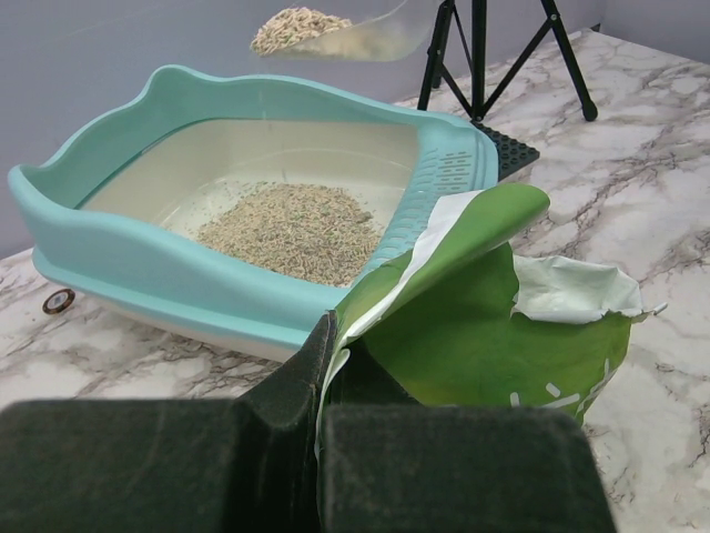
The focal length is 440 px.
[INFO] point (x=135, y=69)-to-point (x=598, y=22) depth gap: 27.7 cm
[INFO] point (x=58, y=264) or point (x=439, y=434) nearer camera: point (x=439, y=434)
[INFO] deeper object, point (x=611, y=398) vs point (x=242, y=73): point (x=242, y=73)
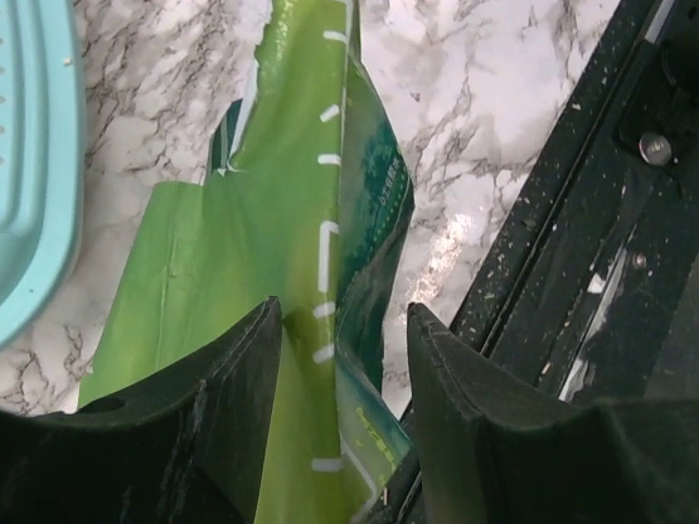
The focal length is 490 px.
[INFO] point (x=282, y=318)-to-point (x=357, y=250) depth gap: 6.2 cm
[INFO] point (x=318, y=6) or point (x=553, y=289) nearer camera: point (x=318, y=6)
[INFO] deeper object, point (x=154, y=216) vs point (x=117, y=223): point (x=117, y=223)
